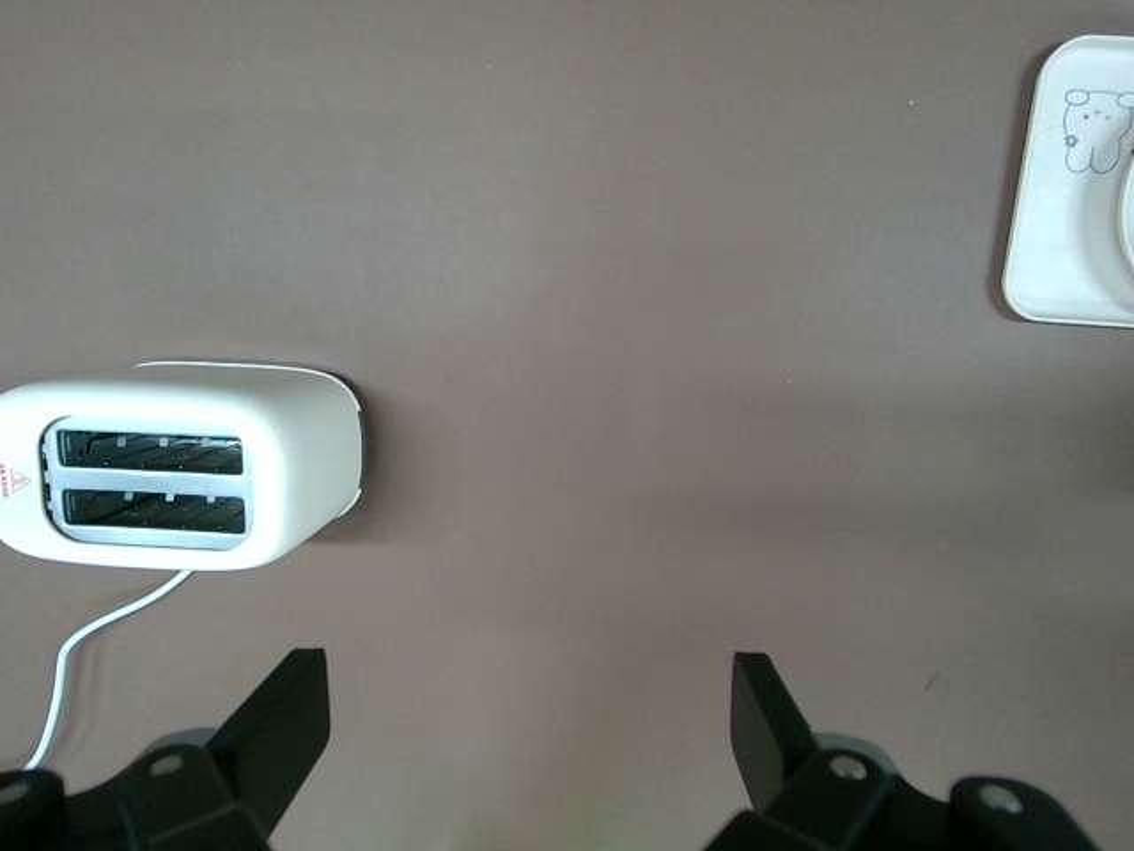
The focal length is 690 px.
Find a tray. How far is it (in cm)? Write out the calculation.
Location: (1046, 247)
Edge pixels: (1067, 41), (1067, 323)
Size in the image = 323 - 41 = 282 px
True size ≈ 22.1 cm
Distance from the camera = focal length * true size / size in the image = 690 * 22.1 / 282 = 54.1 cm
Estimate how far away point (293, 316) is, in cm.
59.8
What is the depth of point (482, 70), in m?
0.558
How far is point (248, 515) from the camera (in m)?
0.467
